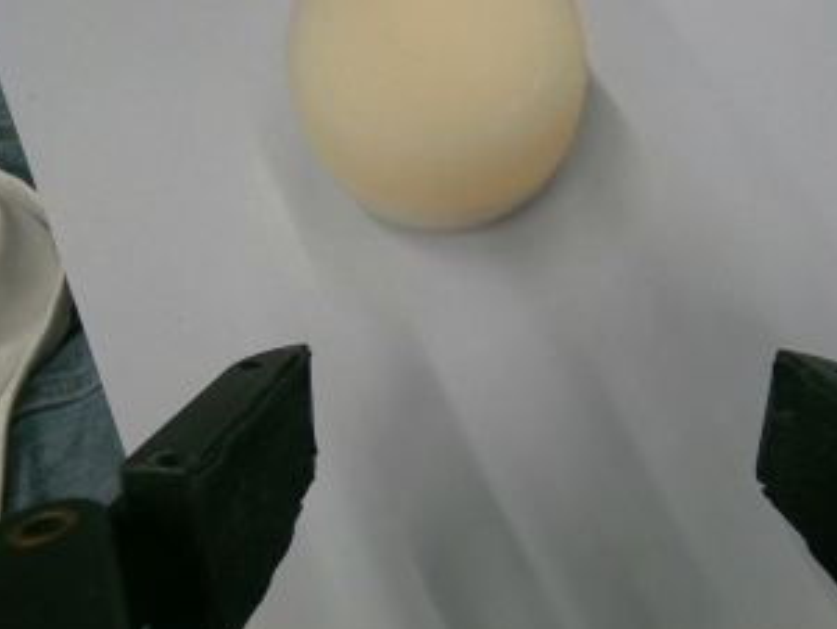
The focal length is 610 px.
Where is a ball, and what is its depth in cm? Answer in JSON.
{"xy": [437, 96], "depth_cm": 11.8}
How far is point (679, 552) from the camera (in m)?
0.126
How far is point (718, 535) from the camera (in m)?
0.127
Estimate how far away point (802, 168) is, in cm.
14.7
